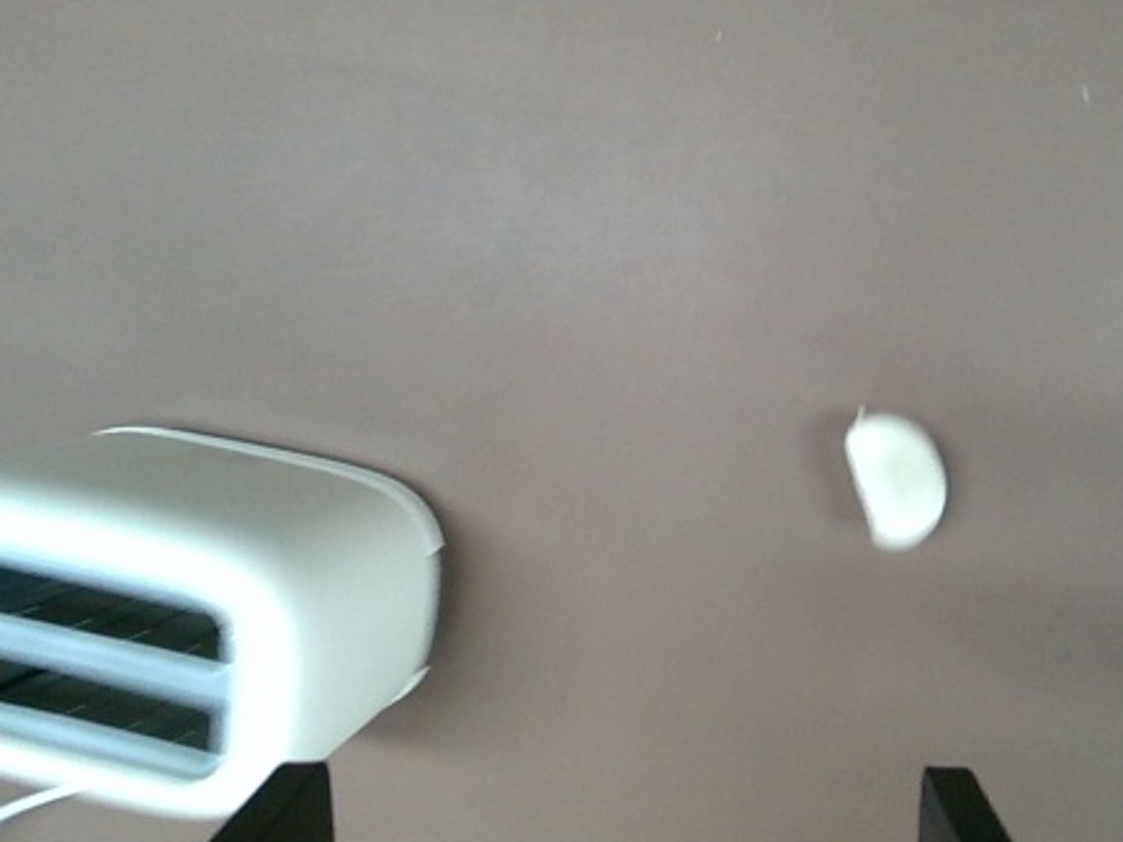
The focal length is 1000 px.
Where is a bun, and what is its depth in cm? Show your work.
Position in the image: (895, 482)
Edges: (875, 410), (922, 541)
Span in pixels = sqrt((922 - 875)**2 + (541 - 410)**2) = 139 px
True span ~ 7.2 cm
Distance from the camera = focal length * true span / span in pixels = 1000 * 7.2 / 139 = 51.8 cm
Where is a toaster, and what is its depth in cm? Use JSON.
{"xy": [155, 624], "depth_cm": 43.5}
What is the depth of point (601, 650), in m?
0.56
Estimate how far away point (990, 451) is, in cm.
51.3
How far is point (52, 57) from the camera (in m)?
0.56
